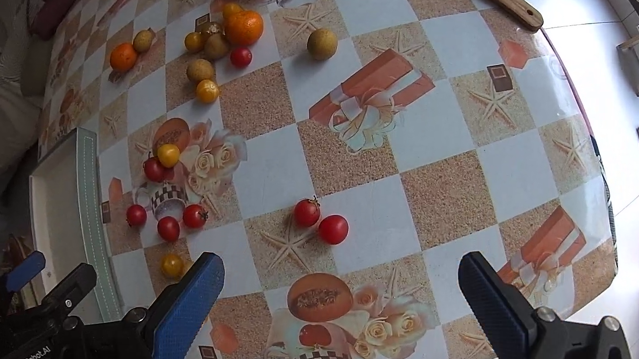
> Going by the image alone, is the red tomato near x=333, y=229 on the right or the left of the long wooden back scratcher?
Left
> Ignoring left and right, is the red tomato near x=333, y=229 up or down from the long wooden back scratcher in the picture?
Down
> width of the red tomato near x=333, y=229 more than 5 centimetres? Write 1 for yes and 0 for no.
0
